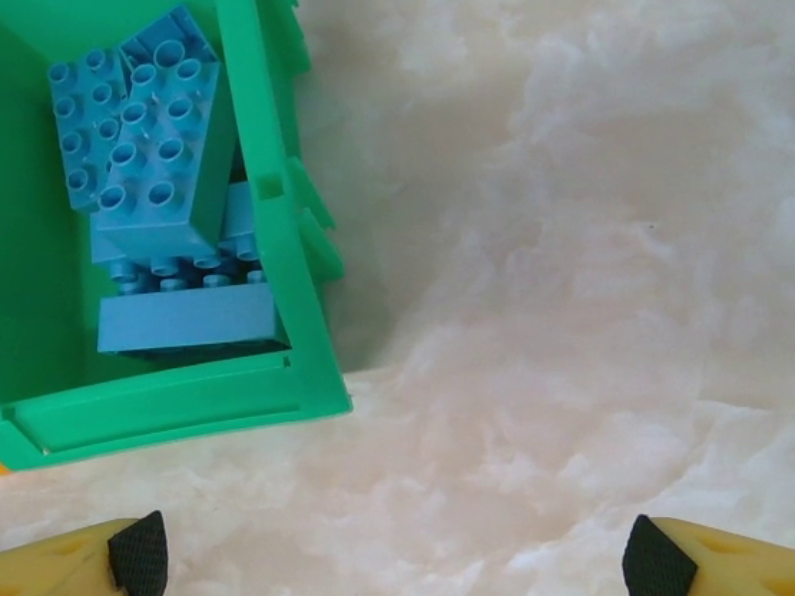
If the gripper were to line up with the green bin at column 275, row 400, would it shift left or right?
left
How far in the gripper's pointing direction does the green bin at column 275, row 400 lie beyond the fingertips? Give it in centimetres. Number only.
8.2
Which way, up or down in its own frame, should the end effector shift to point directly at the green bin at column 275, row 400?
down
